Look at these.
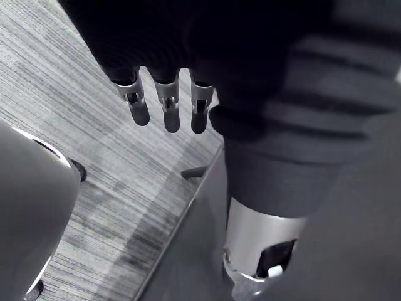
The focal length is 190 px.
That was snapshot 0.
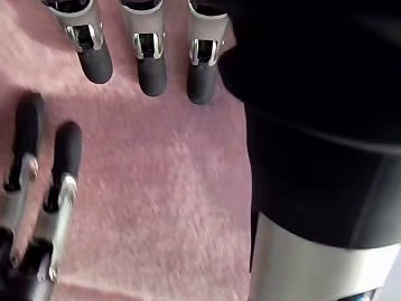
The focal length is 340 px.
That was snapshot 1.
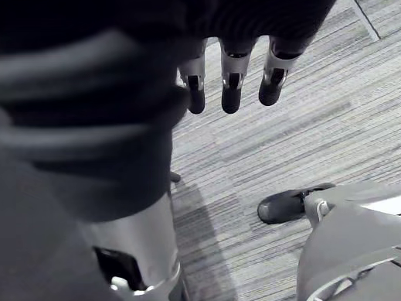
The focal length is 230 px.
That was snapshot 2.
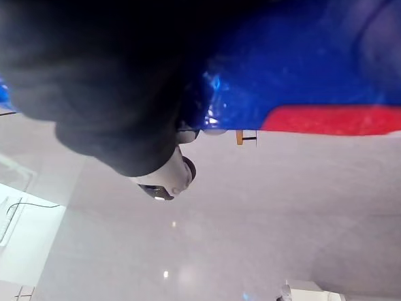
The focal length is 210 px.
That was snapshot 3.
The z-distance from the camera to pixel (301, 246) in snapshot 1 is 0.070 meters.
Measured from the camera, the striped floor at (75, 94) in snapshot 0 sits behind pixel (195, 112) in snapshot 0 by 0.352 meters.
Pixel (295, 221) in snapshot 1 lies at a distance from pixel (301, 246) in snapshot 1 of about 0.006 meters.
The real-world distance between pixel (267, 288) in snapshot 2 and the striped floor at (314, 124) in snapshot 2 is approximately 0.421 meters.
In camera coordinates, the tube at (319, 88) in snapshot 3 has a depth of 0.073 meters.
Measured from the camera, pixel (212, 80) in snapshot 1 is 0.154 meters away.
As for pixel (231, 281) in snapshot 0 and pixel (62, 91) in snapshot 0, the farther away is pixel (62, 91) in snapshot 0.
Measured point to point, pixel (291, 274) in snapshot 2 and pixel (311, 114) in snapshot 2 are 0.395 meters apart.
